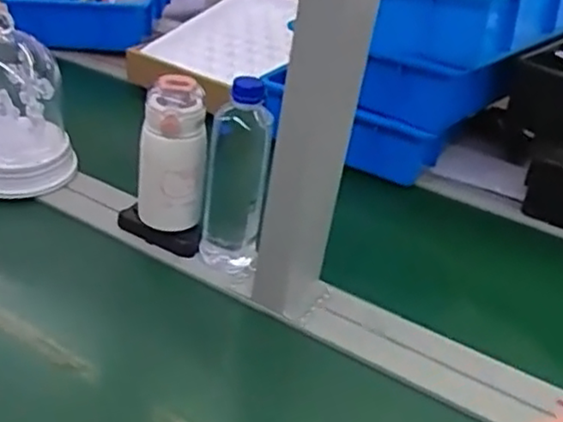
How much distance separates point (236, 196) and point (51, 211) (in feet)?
0.776

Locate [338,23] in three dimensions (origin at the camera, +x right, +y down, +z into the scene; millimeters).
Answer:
(49, -164, 611)

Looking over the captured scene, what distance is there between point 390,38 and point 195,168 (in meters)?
0.319

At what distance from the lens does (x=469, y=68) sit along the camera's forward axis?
0.895 meters

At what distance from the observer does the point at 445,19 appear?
867 mm

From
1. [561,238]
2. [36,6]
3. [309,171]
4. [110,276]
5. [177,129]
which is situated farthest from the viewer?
[36,6]

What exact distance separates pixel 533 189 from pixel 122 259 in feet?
1.805

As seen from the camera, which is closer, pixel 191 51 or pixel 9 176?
pixel 9 176

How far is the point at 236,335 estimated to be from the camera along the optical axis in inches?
35.80

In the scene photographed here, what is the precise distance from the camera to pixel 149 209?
781mm

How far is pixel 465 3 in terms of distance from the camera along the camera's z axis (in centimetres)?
86.0

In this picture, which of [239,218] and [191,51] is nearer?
[239,218]

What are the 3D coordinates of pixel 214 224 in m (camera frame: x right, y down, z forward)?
(-0.075, 0.015, 0.761)

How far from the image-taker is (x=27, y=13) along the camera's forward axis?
1.197 m

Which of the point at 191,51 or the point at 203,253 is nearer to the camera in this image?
the point at 203,253

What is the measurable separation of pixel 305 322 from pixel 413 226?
1.070 ft

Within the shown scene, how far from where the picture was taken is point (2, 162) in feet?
2.698

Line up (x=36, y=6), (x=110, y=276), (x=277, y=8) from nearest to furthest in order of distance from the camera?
1. (x=110, y=276)
2. (x=36, y=6)
3. (x=277, y=8)

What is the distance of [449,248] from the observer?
3.247 ft

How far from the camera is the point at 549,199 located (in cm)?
95.3

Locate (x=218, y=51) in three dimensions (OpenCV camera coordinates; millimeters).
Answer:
(-116, -290, 1241)

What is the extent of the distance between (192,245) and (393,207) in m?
0.326

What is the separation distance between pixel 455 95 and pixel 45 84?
1.711ft
